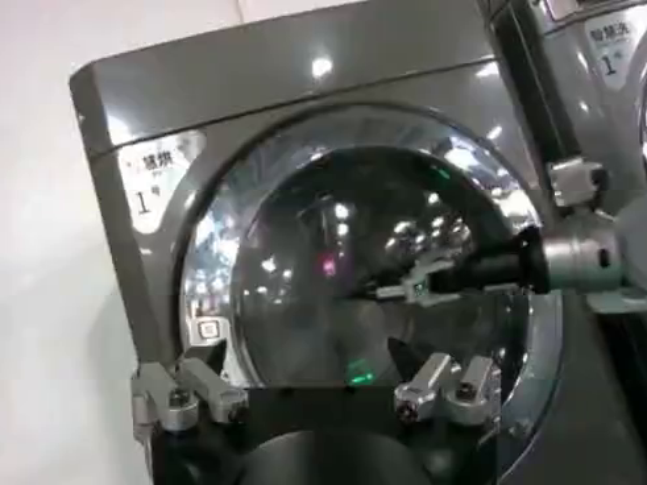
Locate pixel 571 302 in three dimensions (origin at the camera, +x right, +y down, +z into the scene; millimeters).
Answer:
(387, 95, 707)

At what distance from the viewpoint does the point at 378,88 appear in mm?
674

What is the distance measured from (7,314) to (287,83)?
1069mm

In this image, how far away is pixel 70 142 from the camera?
1.299 meters

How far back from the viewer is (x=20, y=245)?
3.933 ft

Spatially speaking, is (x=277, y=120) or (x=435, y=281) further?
(x=277, y=120)

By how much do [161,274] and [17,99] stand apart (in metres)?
1.150

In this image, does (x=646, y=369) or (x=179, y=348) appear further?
(x=646, y=369)

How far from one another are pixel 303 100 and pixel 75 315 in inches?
37.93

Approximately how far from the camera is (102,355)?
1176mm

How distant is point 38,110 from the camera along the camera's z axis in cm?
130.3

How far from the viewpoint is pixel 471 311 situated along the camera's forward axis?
26.75 inches

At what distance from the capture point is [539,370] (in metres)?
0.647

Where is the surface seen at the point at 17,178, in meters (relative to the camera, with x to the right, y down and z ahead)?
(-0.922, -0.193, 1.242)

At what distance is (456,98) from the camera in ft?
2.309

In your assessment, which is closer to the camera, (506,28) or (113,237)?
(113,237)

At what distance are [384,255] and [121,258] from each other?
1.248ft

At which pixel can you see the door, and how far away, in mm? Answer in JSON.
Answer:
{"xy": [357, 265], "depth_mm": 660}
